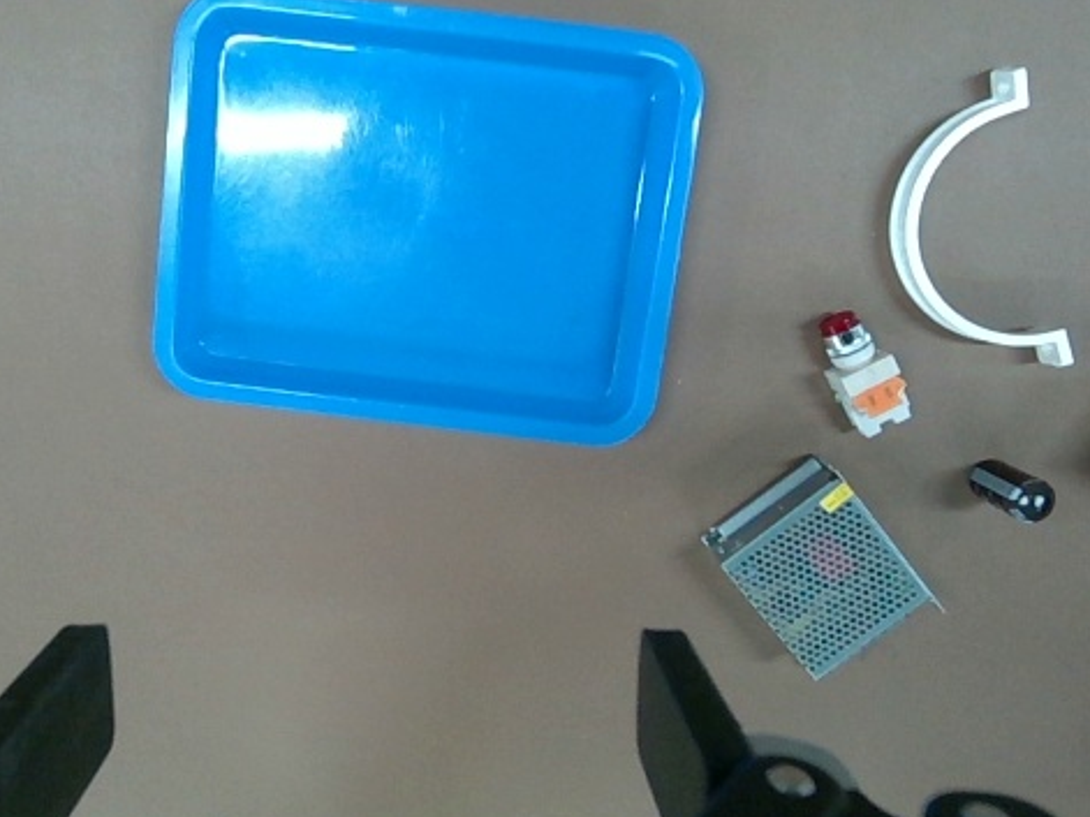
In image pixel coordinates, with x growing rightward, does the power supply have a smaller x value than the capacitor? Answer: Yes
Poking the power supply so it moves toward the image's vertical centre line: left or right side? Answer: Right
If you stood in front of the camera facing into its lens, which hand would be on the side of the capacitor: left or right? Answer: Left
